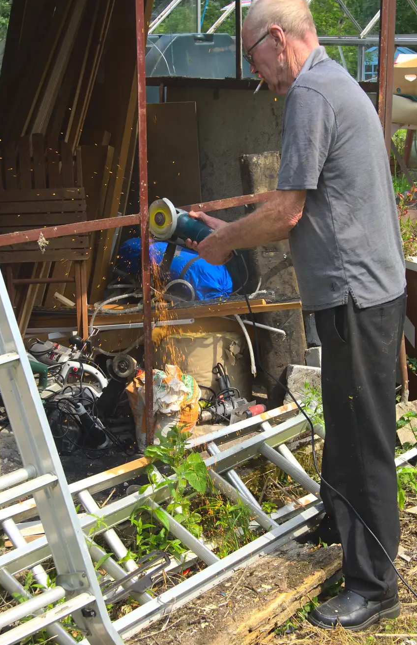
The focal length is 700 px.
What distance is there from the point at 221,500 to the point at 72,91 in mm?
3995

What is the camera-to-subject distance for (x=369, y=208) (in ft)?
8.78

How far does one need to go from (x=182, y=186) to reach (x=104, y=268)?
1.45 meters

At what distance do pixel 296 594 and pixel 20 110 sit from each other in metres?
4.43

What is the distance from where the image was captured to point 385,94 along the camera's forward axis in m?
4.40

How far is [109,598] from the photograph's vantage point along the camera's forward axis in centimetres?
269

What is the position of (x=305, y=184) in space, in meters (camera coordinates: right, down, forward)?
(0.35, -0.50, 2.54)

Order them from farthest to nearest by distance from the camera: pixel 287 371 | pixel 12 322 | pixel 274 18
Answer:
pixel 287 371 > pixel 274 18 > pixel 12 322

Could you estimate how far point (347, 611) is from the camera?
2.80 metres

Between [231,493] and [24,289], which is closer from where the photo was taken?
[231,493]

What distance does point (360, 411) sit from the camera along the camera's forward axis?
9.04ft

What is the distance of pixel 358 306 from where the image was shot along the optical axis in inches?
106

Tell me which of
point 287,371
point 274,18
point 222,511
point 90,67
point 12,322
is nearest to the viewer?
point 12,322

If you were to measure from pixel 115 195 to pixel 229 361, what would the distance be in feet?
6.93

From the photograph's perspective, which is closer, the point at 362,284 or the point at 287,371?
the point at 362,284

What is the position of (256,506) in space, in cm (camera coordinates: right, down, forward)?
(23, 88, 336)

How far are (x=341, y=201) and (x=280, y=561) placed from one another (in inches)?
62.2

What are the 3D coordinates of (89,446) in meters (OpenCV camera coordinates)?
(-0.75, 0.78, 4.43)

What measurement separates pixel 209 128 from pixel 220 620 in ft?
17.6

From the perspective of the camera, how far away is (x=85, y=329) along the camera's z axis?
16.6ft

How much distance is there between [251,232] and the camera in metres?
2.77

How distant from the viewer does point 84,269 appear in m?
5.11

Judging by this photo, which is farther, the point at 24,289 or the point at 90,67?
the point at 90,67
